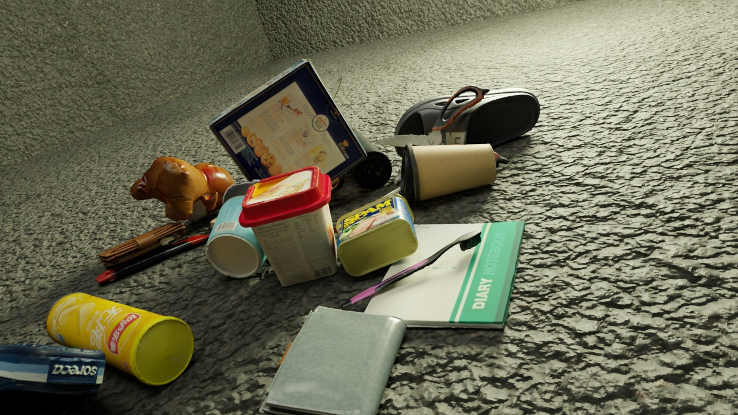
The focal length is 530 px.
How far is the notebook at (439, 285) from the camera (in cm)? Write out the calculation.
Edges: (371, 297), (510, 296)
True size parallel to the image plane ≈ 16.1 cm
Size in the image = sqrt((510 - 371)^2 + (297 - 296)^2) = 139 px
Depth = focal length * true size / size in the image = 530 * 16.1 / 139 = 61.4 cm
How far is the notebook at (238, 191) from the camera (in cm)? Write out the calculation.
Edges: (210, 221), (344, 183)
True size parallel to the image plane ≈ 25.0 cm
Size in the image = sqrt((344 - 210)^2 + (221 - 183)^2) = 139 px
Depth = focal length * true size / size in the image = 530 * 25.0 / 139 = 95.3 cm
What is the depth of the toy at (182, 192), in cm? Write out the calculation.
Edges: (133, 183), (233, 183)
True size parallel to the image plane ≈ 18.3 cm
Size in the image = 233 - 133 = 100 px
Depth = focal length * true size / size in the image = 530 * 18.3 / 100 = 97.0 cm
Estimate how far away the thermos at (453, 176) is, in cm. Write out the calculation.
Edges: (400, 175), (496, 174)
True size parallel to the image plane ≈ 14.4 cm
Size in the image = sqrt((496 - 400)^2 + (175 - 174)^2) = 96 px
Depth = focal length * true size / size in the image = 530 * 14.4 / 96 = 79.5 cm
